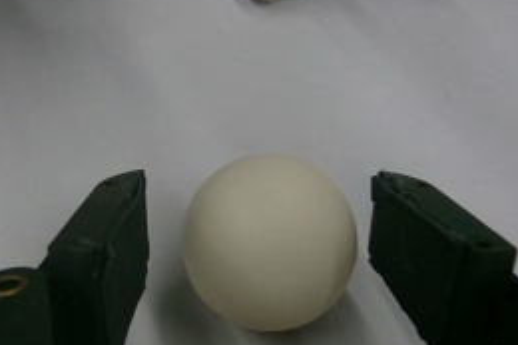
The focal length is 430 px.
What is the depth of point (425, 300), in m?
0.076
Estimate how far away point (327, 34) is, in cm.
16.4
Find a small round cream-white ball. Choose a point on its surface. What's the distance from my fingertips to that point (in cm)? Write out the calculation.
Where the fingertips would meet: at (258, 202), depth ≈ 11.2 cm
Small round cream-white ball: at (269, 242), depth ≈ 8.5 cm
Forward = object depth − fingertip depth = 8.5 − 11.2 = -2.7 cm
Right of the fingertips ≈ 0.0 cm
Down from the fingertips ≈ 0.6 cm
Distance = √(forward² + right² + down²) = √((-2.7)² + 0.0² + 0.6²) = 2.8 cm
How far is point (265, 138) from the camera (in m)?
0.140
